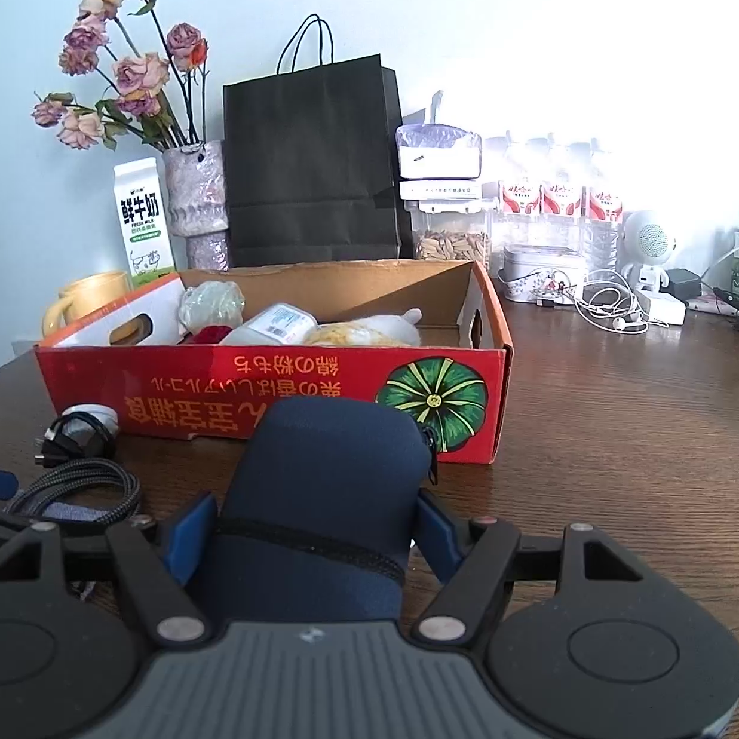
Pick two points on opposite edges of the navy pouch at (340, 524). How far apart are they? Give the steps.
Real span ≈ 5.5 cm
Opposite edges: (224, 500), (411, 540)
Span in pixels = √((411 − 224)² + (540 − 500)²) = 191 px
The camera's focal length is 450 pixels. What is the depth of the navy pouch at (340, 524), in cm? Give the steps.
Depth = focal length × real span ÷ span in pixels = 450 × 5.5 ÷ 191 = 13.0 cm
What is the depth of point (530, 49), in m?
0.440
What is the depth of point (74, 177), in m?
0.828
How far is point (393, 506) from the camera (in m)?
0.124
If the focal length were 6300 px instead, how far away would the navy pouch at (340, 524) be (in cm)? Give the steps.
Depth = focal length × real span ÷ span in pixels = 6300 × 5.5 ÷ 191 = 181.4 cm
